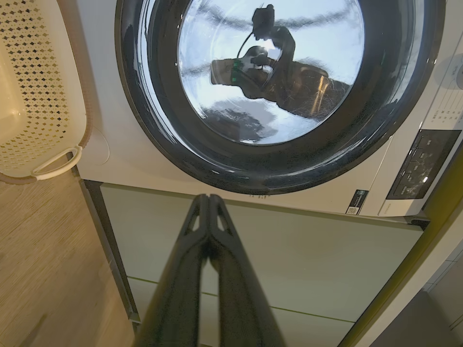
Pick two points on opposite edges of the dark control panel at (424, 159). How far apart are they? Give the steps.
True span: about 14.5 cm
Edges: (403, 199), (440, 130)
Span in pixels = sqrt((440 - 403)^2 + (199 - 130)^2) = 78 px
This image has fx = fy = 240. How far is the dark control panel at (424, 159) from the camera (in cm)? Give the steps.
Distance from the camera = focal length * true span / span in pixels = 240 * 14.5 / 78 = 44.6 cm
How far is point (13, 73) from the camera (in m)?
0.432
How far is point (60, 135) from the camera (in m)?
0.459
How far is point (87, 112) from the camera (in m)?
0.463
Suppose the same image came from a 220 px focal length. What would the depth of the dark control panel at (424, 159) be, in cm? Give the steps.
Distance from the camera = focal length * true span / span in pixels = 220 * 14.5 / 78 = 40.9 cm
